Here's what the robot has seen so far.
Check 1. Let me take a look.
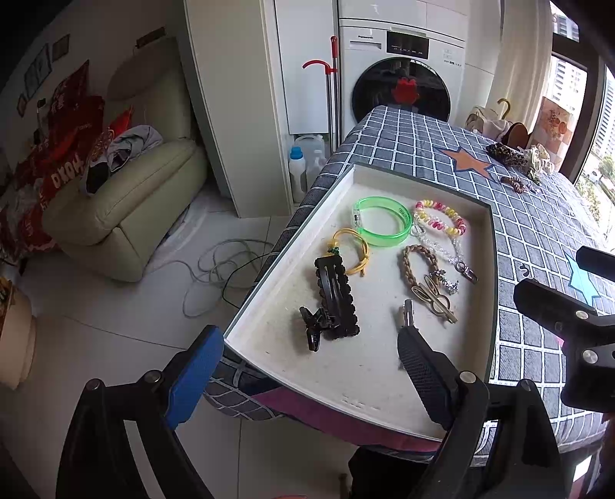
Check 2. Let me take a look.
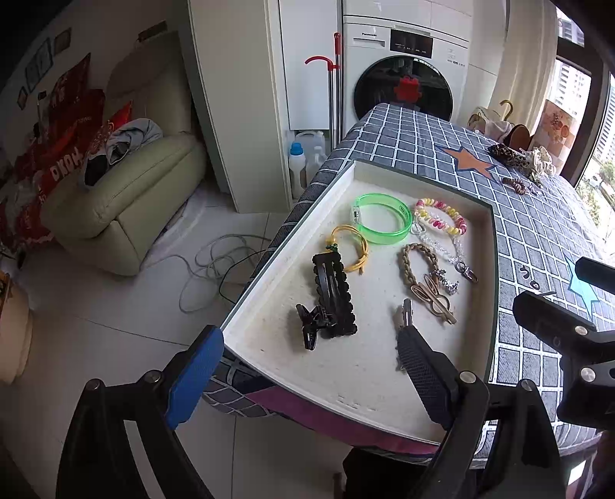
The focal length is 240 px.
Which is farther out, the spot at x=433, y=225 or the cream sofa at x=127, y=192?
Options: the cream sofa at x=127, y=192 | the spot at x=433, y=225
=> the cream sofa at x=127, y=192
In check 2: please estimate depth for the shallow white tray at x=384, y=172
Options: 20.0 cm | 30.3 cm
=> 30.3 cm
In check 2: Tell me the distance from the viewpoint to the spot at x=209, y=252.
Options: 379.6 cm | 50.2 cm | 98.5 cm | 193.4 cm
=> 98.5 cm
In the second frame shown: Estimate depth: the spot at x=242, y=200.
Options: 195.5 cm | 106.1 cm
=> 106.1 cm
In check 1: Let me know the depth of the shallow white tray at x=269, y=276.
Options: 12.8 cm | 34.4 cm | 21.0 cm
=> 21.0 cm
